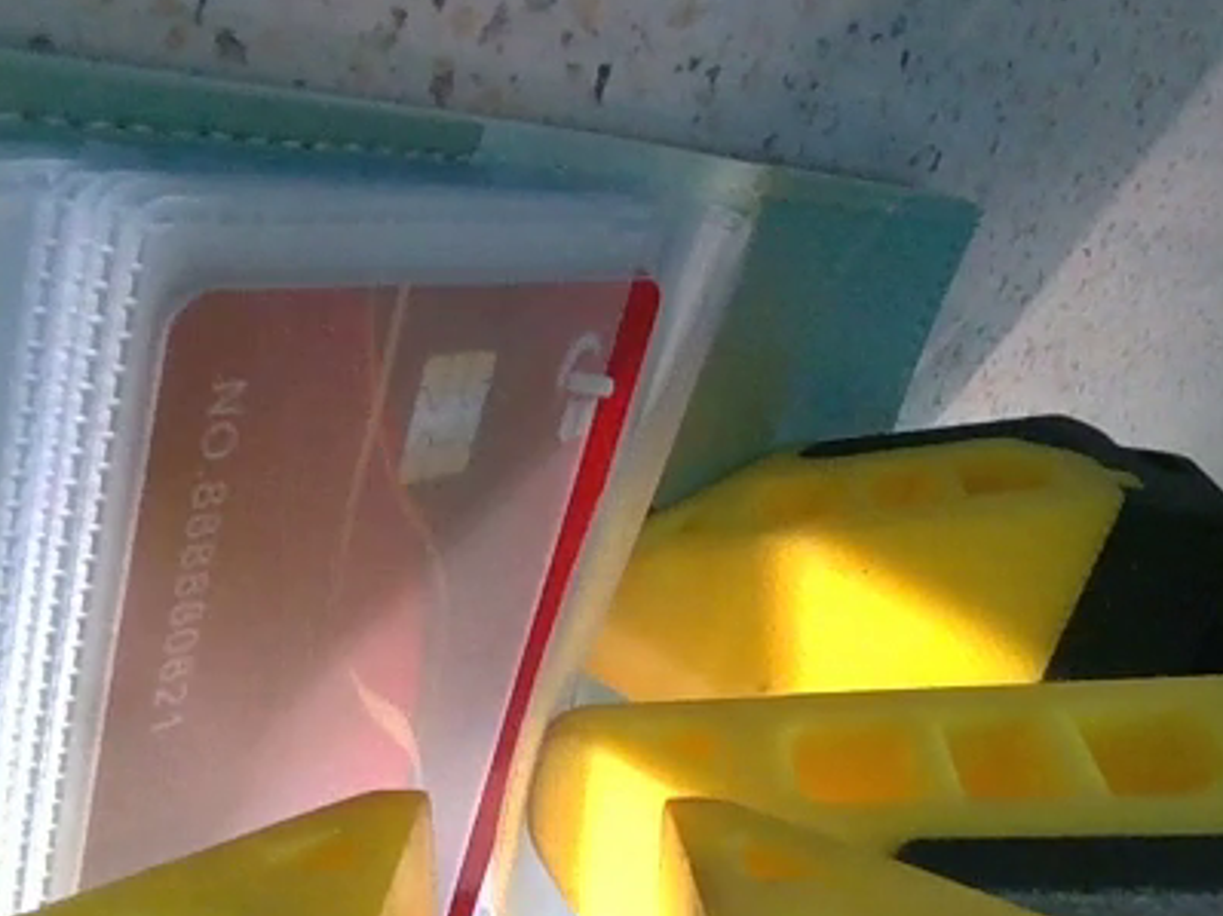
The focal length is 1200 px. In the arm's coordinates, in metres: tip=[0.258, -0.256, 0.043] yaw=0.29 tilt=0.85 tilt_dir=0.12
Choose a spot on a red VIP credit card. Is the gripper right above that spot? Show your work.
Red VIP credit card: at (378, 454)
Going straight down, the gripper lands at: (376, 726)
Gap right in the picture ≈ 0.002 m
Gap up in the picture ≈ 0.029 m
Picture right, in the arm's axes = (cos(yaw), sin(yaw)) = (cos(0.29), sin(0.29)) = (0.958, 0.286)
Picture up, in the arm's axes = (-sin(yaw), cos(yaw)) = (-0.286, 0.958)
Move = gap right × picture right + gap up × picture up = 0.002 × (0.958, 0.286) + 0.029 × (-0.286, 0.958) = (-0.006, 0.028) m
New position = tip + move = (0.258, -0.256) + (-0.006, 0.028) = (0.252, -0.228) m
Distance to move = √((-0.006)² + 0.028²) = 0.029 m
Lined up (within 0.02 m)? 0.029 ≥ 0.02, so no
